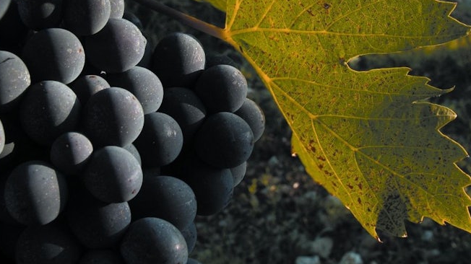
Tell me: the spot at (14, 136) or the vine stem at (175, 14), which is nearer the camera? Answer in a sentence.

Comparing the spot at (14, 136) with the vine stem at (175, 14), the nearer to the camera is the spot at (14, 136).

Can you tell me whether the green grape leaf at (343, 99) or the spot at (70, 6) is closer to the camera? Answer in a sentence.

Looking at the green grape leaf at (343, 99) and the spot at (70, 6), what sits nearer the lens is the spot at (70, 6).

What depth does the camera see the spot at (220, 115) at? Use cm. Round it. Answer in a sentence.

Measured from the camera, the spot at (220, 115) is 26 centimetres away.

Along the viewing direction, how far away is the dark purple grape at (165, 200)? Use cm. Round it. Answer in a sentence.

Judging by eye, the dark purple grape at (165, 200) is 24 centimetres from the camera.

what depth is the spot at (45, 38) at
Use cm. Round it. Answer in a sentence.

Measured from the camera, the spot at (45, 38) is 23 centimetres away.

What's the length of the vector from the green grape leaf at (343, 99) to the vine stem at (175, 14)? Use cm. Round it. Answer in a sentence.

As the crow flies, the green grape leaf at (343, 99) to the vine stem at (175, 14) is 5 centimetres.

